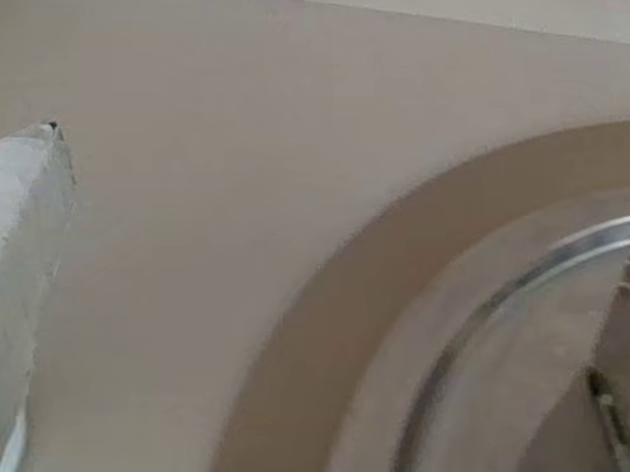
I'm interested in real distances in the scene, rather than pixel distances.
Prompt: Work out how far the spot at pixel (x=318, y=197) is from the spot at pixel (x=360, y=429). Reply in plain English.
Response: Looks like 7.1 cm.

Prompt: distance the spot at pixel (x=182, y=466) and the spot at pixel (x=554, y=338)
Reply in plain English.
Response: 9.7 cm

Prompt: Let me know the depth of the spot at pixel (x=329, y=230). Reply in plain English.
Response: About 23.0 cm from the camera.

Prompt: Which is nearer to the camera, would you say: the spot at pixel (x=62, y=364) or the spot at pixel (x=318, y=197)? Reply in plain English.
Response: Closer: the spot at pixel (x=62, y=364)

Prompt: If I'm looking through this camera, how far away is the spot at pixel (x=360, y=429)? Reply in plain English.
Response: 19.5 cm or so.

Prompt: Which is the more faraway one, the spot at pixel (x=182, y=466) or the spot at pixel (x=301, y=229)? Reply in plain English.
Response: The spot at pixel (x=301, y=229) is further.

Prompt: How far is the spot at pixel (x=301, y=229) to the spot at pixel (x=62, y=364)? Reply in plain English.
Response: Roughly 7.2 cm.

